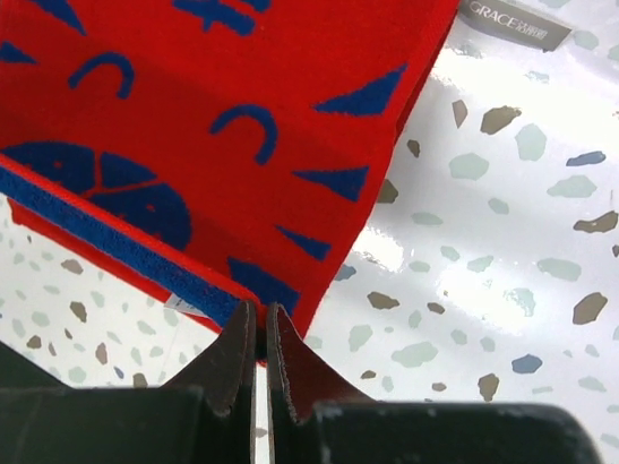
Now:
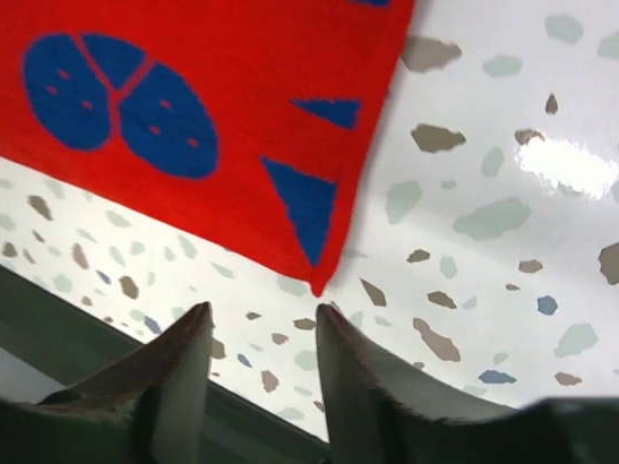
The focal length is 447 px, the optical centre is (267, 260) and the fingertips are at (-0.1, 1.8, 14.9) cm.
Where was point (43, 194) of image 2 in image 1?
[85, 301]
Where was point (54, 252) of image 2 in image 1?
[78, 348]
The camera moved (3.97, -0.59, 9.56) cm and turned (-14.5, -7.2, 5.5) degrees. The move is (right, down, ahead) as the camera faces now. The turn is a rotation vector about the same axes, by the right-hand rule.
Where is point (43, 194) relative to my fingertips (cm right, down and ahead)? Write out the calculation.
Same point in image 1: (85, 301)
Lens distortion: small
With the camera's turn undone = (85, 301) rotated by (14.5, 7.2, -5.5) degrees = (146, 202)
Shift in x = 146 - 43 = 103 px
Pixels from centre = 146 - 267 = -121 px
Depth = (focal length * move right - pixels from centre * move ahead) / shift = (447 * 3.97 - (-121) * 9.56) / 103 = (1774.59 - (-1156.76)) / 103 = 2931.35 / 103 = 28.5 cm
Right of the camera = (x - centre x) * depth / focal length = (43 - 267) * 28.5 / 447 = -14.3 cm
Down from the camera = (y - centre y) * depth / focal length = (194 - 260) * 28.5 / 447 = -4.2 cm
From the fingertips = (right, down, depth) - fingertips = (-14.3, -4.2, 28.5) - (-0.1, 1.8, 14.9) = (-14.2, -6.0, 13.6) cm
If I closed now, would that point be between the fingertips? no
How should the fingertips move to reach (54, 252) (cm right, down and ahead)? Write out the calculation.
Same point in image 1: (78, 348)
Lens distortion: small
With the camera's turn undone = (78, 348) rotated by (14.5, 7.2, -5.5) degrees = (148, 246)
Shift in x = 148 - 54 = 94 px
Pixels from centre = 148 - 267 = -119 px
Depth = (focal length * move right - pixels from centre * move ahead) / shift = (447 * 3.97 - (-119) * 9.56) / 94 = (1774.59 - (-1137.64)) / 94 = 2912.23 / 94 = 31.0 cm
Right of the camera = (x - centre x) * depth / focal length = (54 - 267) * 31.0 / 447 = -14.8 cm
Down from the camera = (y - centre y) * depth / focal length = (252 - 260) * 31.0 / 447 = -0.6 cm
From the fingertips = (right, down, depth) - fingertips = (-14.8, -0.6, 31.0) - (-0.1, 1.8, 14.9) = (-14.7, -2.4, 16.1) cm
If I closed now, would that point be between the fingertips? no
